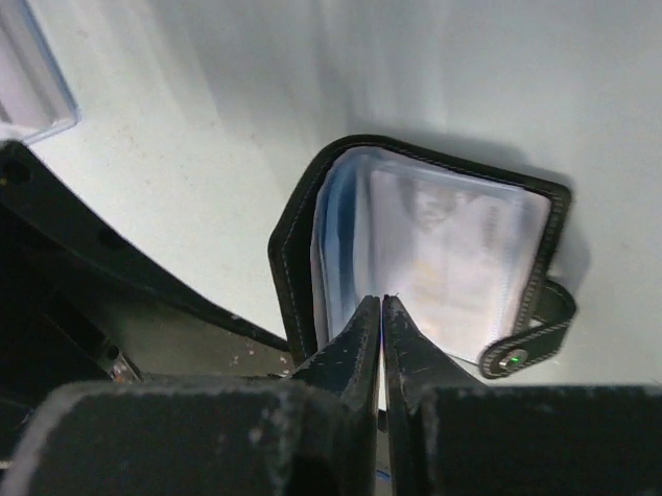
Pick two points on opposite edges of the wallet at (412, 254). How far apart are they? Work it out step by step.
Actual span ≈ 10.0 cm
Opposite edges: (268, 244), (549, 265)
Span in the image = √((549 − 268)² + (265 − 244)²) = 282 px
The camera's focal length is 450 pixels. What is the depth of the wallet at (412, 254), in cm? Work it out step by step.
Distance from the camera = focal length × actual span ÷ span in the image = 450 × 10.0 ÷ 282 = 16.0 cm
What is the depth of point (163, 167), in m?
0.257
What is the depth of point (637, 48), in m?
0.117
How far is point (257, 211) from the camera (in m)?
0.237
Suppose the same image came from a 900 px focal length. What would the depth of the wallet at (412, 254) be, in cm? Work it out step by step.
Distance from the camera = focal length × actual span ÷ span in the image = 900 × 10.0 ÷ 282 = 31.9 cm
